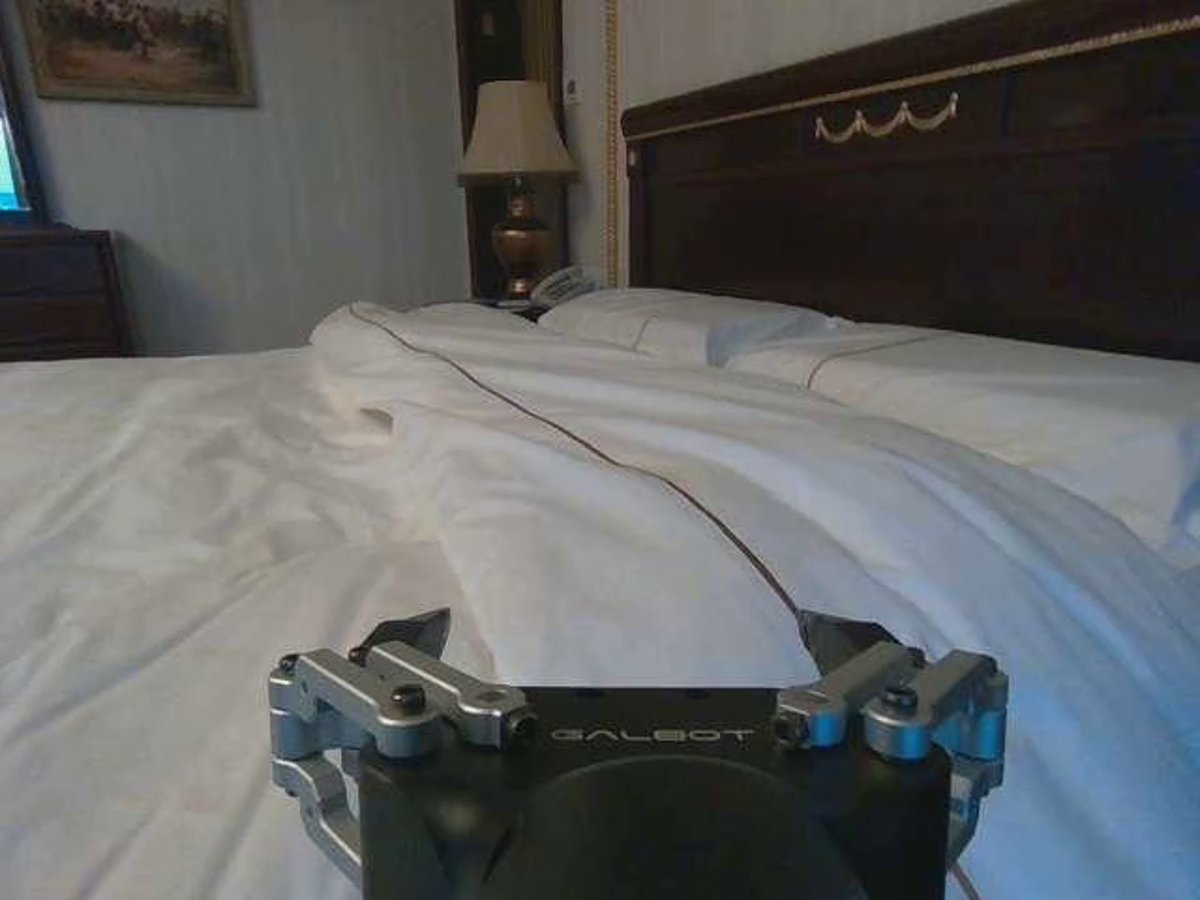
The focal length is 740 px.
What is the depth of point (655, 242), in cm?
219.2
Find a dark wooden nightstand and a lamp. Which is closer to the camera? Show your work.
Dark wooden nightstand: at (60, 285), depth ~ 267.3 cm
Lamp: at (514, 139), depth ~ 238.3 cm
Comparison: 238.3 < 267.3
Answer: lamp
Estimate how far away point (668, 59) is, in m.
2.06
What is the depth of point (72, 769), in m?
0.39
